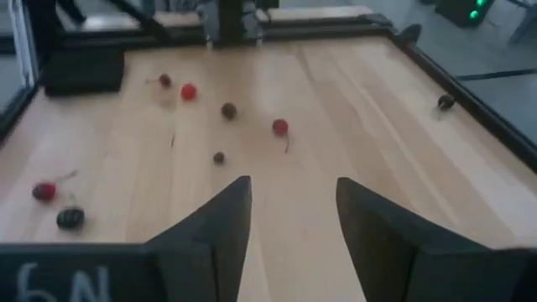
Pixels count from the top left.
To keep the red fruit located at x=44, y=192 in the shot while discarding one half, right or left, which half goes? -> right
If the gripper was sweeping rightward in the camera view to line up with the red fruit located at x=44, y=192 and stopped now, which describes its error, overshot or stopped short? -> overshot
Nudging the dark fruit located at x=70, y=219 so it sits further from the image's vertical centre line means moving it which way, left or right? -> left
